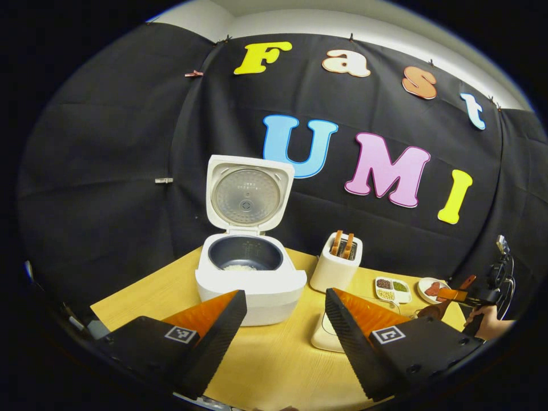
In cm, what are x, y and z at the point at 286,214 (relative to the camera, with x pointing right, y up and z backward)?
(5.7, -4.7, -80.3)

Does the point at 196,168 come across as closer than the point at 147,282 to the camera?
No

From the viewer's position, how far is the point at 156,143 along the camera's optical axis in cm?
72.2

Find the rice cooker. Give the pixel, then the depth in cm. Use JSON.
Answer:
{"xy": [251, 285], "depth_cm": 28.8}

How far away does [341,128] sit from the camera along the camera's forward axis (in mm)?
664

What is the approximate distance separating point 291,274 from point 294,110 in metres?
0.73

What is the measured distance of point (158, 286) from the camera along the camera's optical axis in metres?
0.42

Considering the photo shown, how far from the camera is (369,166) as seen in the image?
662 mm

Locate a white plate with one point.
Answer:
(429,290)

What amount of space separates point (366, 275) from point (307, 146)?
0.66 metres

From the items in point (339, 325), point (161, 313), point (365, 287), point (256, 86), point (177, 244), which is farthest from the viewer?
point (177, 244)

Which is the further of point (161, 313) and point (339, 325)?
point (161, 313)

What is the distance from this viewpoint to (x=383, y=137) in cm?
60.9

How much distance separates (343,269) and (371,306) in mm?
409

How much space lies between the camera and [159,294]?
0.39m

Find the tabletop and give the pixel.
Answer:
(271,365)

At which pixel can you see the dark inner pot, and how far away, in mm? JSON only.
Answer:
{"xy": [245, 252], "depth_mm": 550}

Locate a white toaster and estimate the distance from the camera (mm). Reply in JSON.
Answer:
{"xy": [337, 264], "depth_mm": 466}

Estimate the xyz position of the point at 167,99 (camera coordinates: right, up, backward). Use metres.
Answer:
(-0.550, 0.611, -0.656)

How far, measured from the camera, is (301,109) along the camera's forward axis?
2.266ft

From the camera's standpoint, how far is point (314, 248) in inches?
31.44

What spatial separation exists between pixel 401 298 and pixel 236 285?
597 mm
